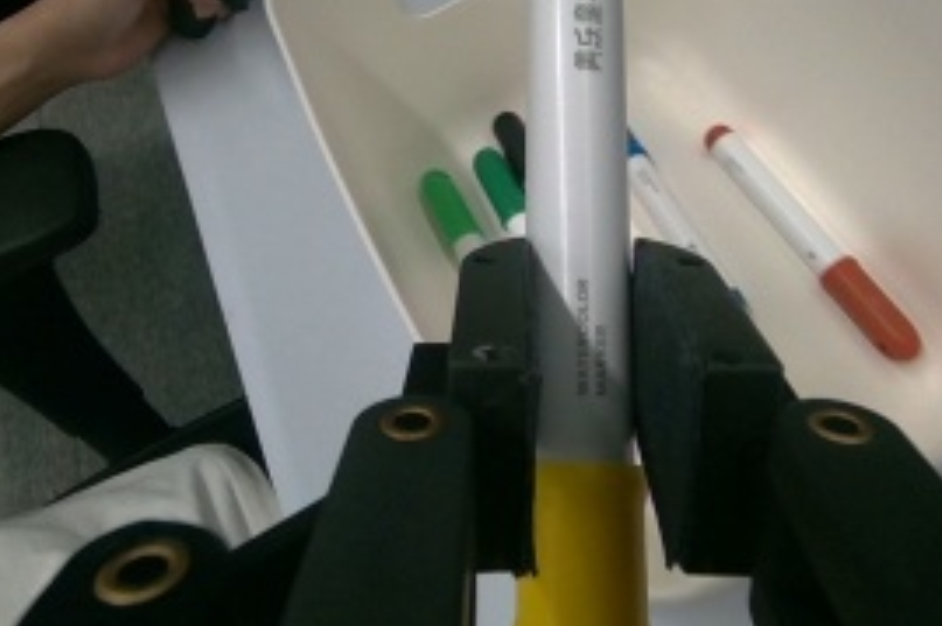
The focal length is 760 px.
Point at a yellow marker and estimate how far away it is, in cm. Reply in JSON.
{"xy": [583, 603], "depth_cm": 8.6}
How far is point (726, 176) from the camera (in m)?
0.357
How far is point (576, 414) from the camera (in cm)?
9.3
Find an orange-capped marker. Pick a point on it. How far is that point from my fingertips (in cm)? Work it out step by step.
Where the fingertips would meet: pixel (564, 289), depth ≈ 11.2 cm
Orange-capped marker: pixel (887, 330), depth ≈ 29.6 cm
Forward = object depth - fingertip depth = 29.6 - 11.2 = 18.4 cm
Right of the fingertips ≈ 14.1 cm
Down from the fingertips ≈ 2.7 cm
Total distance = √(forward² + right² + down²) = √(18.4² + 14.1² + 2.7²) = 23.3 cm
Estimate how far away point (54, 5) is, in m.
0.413
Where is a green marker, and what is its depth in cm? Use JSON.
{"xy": [492, 166], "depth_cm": 37.2}
